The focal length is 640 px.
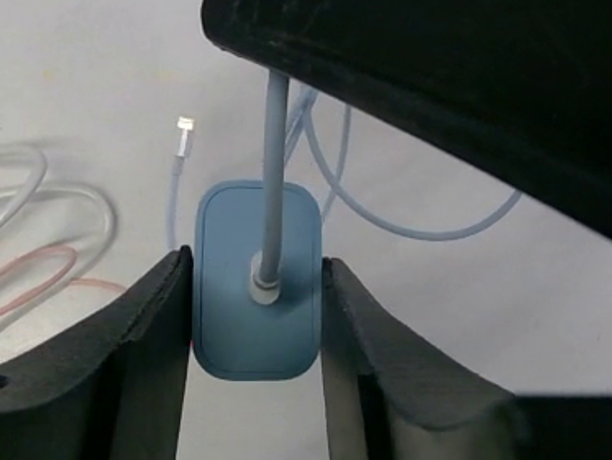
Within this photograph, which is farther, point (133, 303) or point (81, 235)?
point (81, 235)

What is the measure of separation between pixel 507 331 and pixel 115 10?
1.066 ft

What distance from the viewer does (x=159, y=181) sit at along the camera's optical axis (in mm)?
388

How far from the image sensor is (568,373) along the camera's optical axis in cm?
41.1

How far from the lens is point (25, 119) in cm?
37.9

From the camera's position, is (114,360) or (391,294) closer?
(114,360)

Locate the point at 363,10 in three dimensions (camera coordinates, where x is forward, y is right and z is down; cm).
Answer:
(7.2, 0.7, -2.5)

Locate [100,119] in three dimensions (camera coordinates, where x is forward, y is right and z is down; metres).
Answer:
(0.389, -0.127, -0.068)

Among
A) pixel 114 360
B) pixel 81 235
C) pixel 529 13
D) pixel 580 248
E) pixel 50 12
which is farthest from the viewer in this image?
pixel 580 248

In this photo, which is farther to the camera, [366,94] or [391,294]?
[391,294]

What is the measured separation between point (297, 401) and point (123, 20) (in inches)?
10.36

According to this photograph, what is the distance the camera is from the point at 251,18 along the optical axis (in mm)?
83

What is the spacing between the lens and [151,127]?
1.296 ft

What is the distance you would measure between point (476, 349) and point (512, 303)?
40 mm

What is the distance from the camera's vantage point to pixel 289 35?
7.9cm

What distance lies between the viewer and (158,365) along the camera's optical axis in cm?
10.5

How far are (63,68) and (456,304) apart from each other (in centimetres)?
28.8

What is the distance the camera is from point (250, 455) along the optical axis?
1.183 feet

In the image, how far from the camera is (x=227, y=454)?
0.36 m

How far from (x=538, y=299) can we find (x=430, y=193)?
0.318 ft

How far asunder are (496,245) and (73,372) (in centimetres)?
37.6

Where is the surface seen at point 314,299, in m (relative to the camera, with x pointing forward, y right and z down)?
(0.139, 0.002, 0.015)

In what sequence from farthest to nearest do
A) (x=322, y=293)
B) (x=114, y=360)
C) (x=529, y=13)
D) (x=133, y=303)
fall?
(x=322, y=293) → (x=133, y=303) → (x=114, y=360) → (x=529, y=13)
